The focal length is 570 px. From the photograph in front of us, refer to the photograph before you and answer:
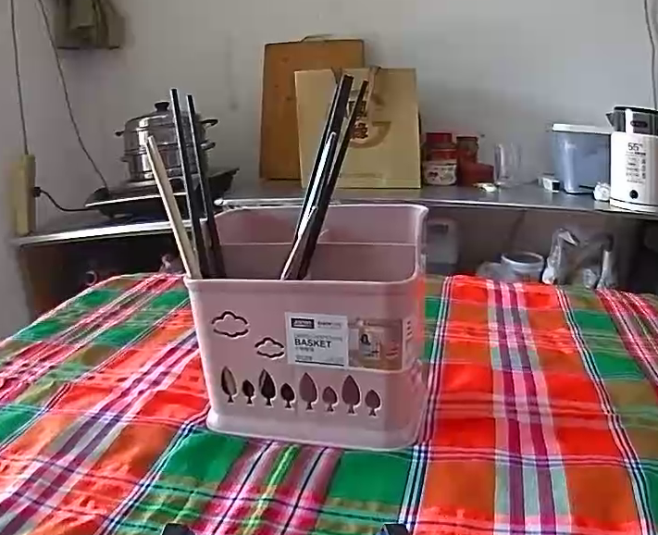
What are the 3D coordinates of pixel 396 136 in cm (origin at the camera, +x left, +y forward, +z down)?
(-17.5, 144.6, -34.2)

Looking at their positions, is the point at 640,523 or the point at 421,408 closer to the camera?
the point at 640,523

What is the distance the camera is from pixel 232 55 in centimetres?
173.5

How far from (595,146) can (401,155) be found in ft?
1.70

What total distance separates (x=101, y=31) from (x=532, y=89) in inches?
53.80

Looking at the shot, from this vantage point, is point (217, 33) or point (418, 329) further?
point (217, 33)

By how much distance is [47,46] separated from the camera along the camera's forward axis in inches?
61.68

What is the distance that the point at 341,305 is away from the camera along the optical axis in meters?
0.33

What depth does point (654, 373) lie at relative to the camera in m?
0.43

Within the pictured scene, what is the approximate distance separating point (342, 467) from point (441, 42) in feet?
5.08

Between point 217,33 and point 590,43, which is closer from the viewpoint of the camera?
point 590,43

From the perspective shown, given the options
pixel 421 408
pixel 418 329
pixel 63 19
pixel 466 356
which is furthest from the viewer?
pixel 63 19

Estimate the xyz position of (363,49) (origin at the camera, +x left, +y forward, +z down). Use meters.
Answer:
(-0.110, 1.629, -0.661)

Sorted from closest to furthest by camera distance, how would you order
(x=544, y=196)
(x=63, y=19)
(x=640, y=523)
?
(x=640, y=523) < (x=544, y=196) < (x=63, y=19)

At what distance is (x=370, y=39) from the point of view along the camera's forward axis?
64.81 inches

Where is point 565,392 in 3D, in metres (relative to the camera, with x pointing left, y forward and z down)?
(-0.183, 0.404, 0.088)

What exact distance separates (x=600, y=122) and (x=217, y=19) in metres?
1.21

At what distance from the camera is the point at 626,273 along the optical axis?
1.54m

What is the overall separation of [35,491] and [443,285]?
1.615ft

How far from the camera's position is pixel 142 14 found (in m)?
1.74

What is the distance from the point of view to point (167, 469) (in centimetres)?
33.0

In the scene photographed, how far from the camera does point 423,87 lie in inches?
64.97

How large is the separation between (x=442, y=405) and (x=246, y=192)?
46.01 inches
